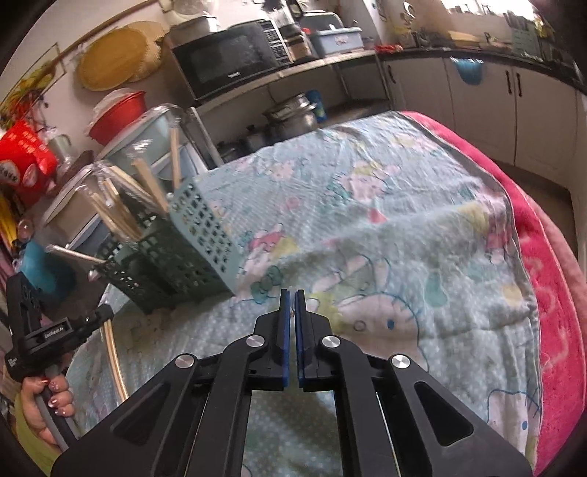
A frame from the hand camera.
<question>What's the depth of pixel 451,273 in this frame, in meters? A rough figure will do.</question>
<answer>0.16 m</answer>
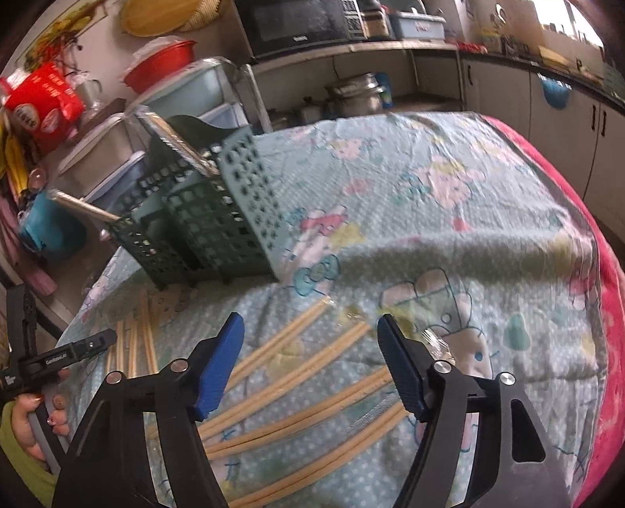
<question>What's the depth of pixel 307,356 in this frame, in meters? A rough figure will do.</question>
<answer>0.15 m</answer>
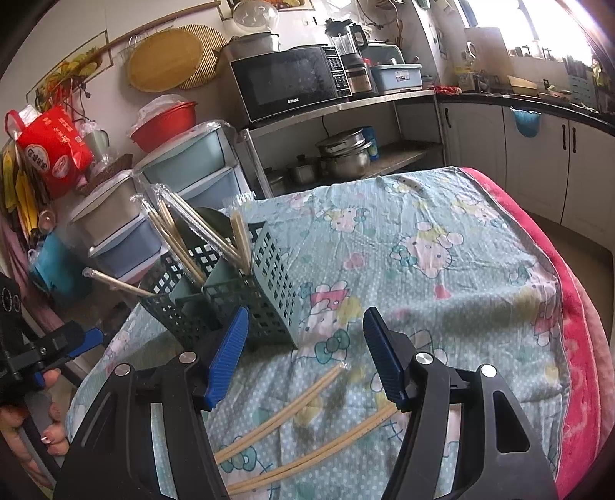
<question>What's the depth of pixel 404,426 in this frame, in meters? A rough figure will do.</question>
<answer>0.14 m</answer>
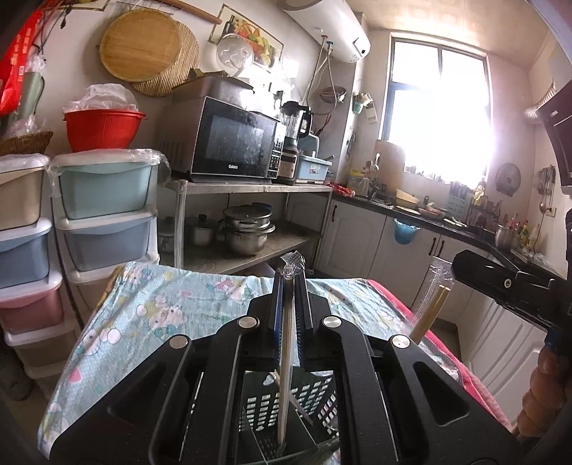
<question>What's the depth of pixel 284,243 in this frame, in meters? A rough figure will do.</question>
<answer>1.31 m</answer>
